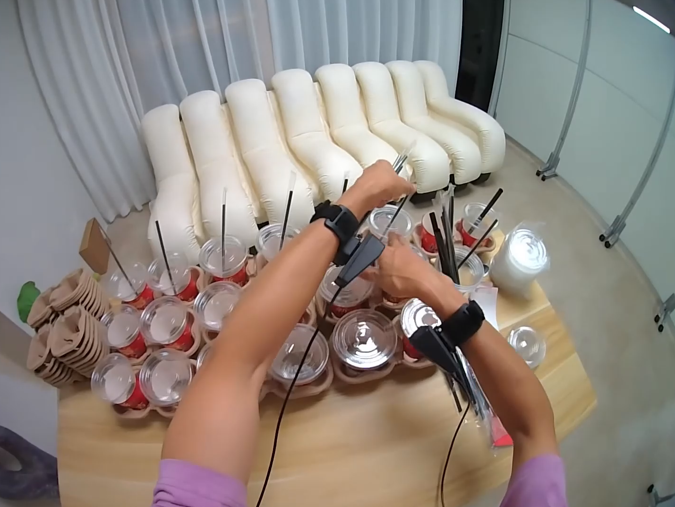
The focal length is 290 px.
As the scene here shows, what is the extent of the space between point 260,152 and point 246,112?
27.3 cm

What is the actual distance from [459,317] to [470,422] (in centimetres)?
25.6

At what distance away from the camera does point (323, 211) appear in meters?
0.318

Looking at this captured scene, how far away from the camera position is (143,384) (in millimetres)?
350

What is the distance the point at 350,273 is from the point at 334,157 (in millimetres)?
1030

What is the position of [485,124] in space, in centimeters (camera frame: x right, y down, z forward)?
(102.9, -87.2, 166.5)

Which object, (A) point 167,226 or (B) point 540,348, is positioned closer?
(B) point 540,348

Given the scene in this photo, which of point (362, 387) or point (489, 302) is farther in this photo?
point (489, 302)

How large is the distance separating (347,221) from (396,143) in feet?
5.126

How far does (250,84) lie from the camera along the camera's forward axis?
1.528 metres

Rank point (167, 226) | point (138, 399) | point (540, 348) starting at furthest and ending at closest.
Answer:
1. point (167, 226)
2. point (540, 348)
3. point (138, 399)

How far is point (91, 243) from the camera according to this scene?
1.285 metres

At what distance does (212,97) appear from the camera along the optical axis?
147.9cm

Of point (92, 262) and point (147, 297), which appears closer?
point (147, 297)

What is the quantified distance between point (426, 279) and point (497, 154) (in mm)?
1822

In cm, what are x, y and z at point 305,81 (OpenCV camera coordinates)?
(-17.2, -106.2, 156.6)

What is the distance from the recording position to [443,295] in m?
0.324

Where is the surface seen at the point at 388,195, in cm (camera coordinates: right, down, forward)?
(6.7, -7.6, 37.3)

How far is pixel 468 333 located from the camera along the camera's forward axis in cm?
31.0

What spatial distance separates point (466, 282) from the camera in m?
0.539

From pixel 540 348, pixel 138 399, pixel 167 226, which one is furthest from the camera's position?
pixel 167 226

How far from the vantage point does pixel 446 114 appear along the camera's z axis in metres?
1.838

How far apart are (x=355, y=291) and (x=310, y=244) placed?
9.06 inches
